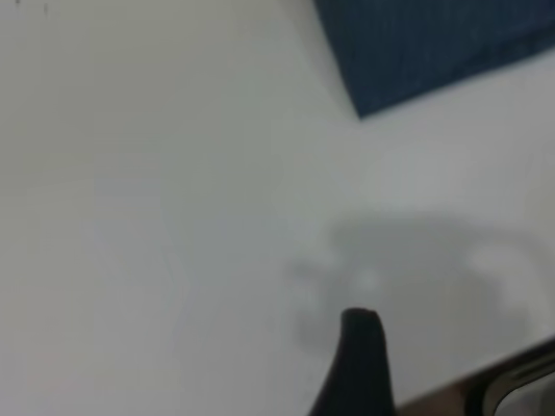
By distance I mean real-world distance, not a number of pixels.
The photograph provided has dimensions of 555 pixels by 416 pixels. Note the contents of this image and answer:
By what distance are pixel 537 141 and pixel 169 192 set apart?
264 millimetres

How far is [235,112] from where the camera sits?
0.467m

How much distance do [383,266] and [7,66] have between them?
303mm

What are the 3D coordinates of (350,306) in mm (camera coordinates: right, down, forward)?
(51, 69, 443)

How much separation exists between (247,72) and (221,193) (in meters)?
0.090

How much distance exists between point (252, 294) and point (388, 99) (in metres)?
0.165

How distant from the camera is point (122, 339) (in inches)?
17.81

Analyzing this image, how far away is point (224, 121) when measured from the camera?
466 mm

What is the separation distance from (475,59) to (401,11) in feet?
0.201

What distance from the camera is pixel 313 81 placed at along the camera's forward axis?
0.460m

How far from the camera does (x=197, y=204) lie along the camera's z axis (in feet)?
1.516

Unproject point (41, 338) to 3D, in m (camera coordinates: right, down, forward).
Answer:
(-0.165, 0.091, 0.455)

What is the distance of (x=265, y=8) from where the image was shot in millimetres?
467

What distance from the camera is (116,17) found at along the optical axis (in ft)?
1.542

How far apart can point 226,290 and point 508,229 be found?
0.202m

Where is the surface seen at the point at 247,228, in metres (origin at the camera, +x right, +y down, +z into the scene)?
(-0.022, 0.015, 0.457)

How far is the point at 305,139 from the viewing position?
0.461m

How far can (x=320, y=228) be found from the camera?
1.484ft
